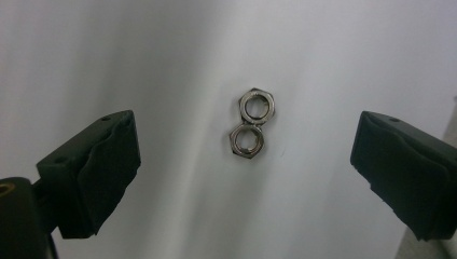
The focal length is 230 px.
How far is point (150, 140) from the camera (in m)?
0.154
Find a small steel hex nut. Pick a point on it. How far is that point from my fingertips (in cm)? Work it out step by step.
Where the fingertips would meet: pixel (249, 133), depth ≈ 11.2 cm
Small steel hex nut: pixel (248, 153), depth ≈ 14.7 cm
Ahead = object depth − fingertip depth = 14.7 − 11.2 = 3.5 cm
Right of the fingertips ≈ 0.3 cm
Down from the fingertips ≈ 1.3 cm
Total distance = √(ahead² + right² + down²) = √(3.5² + 0.3² + 1.3²) = 3.7 cm
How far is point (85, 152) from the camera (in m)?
0.064
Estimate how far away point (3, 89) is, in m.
0.147
